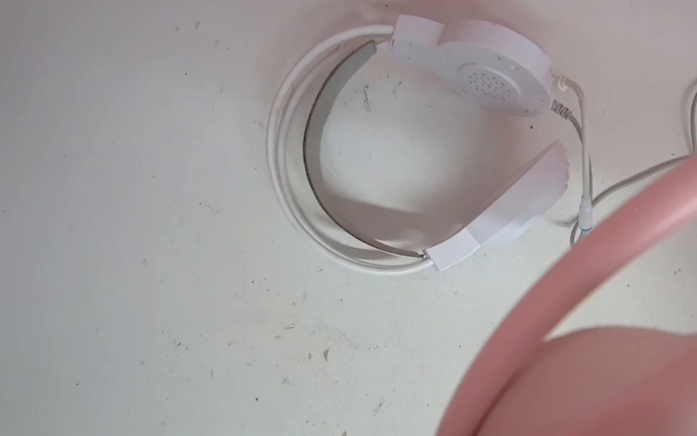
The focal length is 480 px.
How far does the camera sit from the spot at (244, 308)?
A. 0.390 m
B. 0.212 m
A. 0.390 m

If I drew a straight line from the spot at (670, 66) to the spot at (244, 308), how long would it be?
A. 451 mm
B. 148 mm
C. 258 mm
A. 451 mm

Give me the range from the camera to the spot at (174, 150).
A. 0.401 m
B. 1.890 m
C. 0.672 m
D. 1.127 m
A. 0.401 m

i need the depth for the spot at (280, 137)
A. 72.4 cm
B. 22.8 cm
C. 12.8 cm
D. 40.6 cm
D. 40.6 cm

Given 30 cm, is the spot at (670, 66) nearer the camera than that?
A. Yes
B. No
B. No

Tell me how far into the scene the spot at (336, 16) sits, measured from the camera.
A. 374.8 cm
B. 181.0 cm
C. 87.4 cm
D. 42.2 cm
D. 42.2 cm

